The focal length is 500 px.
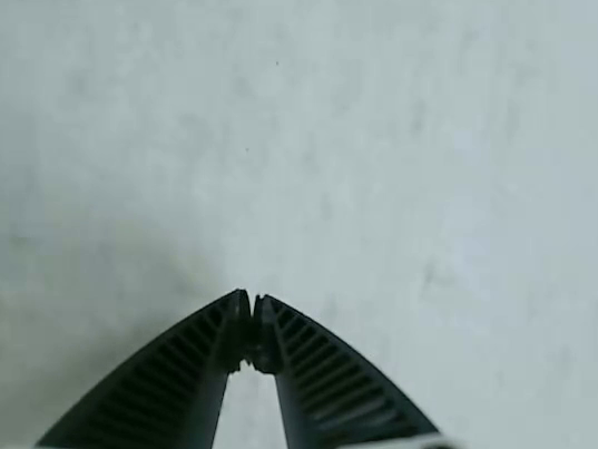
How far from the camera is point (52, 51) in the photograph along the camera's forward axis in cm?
13.4

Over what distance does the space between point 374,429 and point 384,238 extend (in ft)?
0.292

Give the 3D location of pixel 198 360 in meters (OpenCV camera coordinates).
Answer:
(-0.021, 0.029, 0.104)

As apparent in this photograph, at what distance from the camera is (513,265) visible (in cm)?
19.0

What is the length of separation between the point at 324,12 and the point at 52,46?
8.3 cm

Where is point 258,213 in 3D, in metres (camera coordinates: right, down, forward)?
(-0.012, -0.003, 0.153)

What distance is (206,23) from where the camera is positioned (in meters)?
0.150

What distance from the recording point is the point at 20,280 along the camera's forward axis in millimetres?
126

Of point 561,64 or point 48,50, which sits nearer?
point 48,50

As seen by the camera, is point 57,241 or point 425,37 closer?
point 57,241

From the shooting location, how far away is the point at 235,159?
15.2 centimetres

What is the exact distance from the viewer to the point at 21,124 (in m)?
0.130

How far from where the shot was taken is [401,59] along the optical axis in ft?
0.577

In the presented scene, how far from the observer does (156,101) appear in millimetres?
143

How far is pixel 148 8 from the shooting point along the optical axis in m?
0.144

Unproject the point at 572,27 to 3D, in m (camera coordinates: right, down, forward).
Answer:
(0.112, -0.081, 0.212)

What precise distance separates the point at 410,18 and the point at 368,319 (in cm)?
10.5

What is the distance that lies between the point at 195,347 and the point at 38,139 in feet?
0.232

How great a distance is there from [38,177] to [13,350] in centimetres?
4.4

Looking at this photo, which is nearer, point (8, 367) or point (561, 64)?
point (8, 367)

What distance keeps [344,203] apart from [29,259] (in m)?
0.093
